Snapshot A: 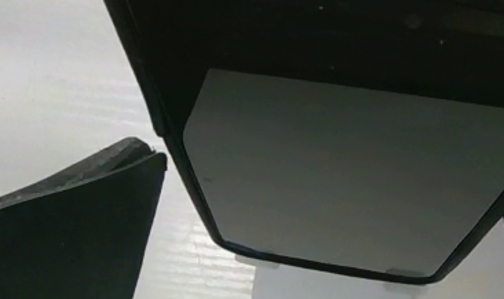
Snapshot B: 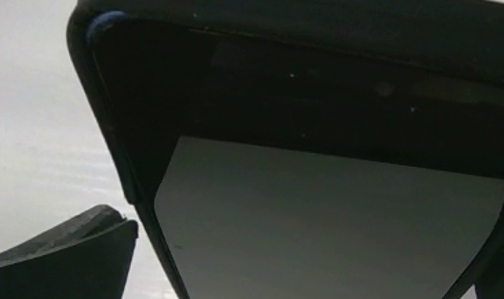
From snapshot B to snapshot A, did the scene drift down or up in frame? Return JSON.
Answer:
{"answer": "up"}
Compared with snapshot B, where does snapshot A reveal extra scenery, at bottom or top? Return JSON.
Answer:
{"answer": "bottom"}
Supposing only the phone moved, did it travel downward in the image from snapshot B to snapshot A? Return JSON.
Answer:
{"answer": "no"}
